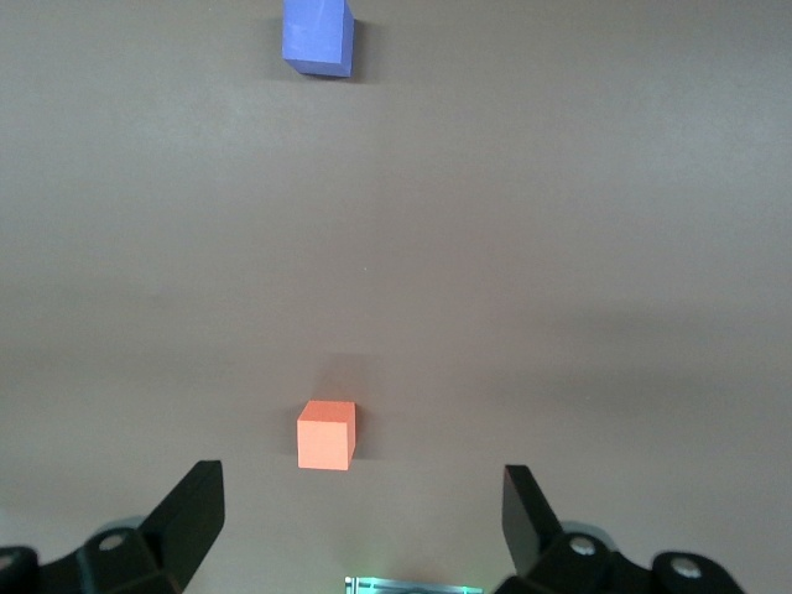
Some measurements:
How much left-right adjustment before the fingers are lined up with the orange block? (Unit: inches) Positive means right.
-2.8

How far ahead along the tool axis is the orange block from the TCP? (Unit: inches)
15.4

